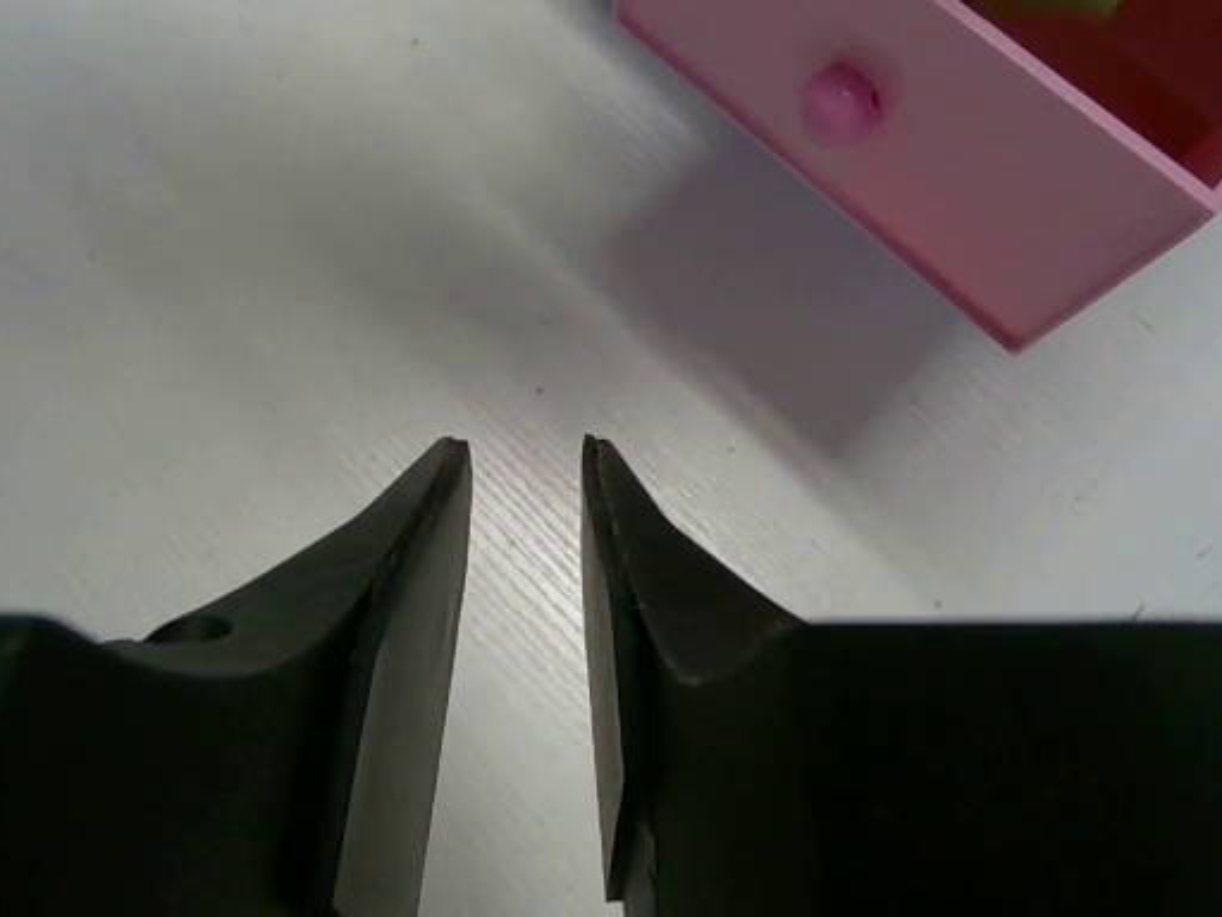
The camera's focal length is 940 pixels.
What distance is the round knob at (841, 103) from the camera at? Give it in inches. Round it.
9 inches
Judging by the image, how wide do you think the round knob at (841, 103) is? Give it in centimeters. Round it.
2 centimeters
